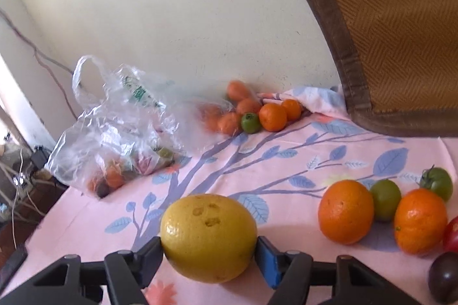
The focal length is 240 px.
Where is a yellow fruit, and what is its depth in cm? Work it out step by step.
Pixel: (208, 233)
Edge pixels: (160, 230), (255, 246)
Apparent size = √((255 - 160)² + (246 - 230)²) = 96 px
Real size ≈ 5.2 cm
Depth = focal length · real size / apparent size = 240 · 5.2 / 96 = 13.0 cm
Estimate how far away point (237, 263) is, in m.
0.122
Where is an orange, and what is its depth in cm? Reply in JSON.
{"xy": [345, 211], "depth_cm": 12.6}
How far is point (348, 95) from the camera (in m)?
0.271
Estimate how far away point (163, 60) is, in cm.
41.6
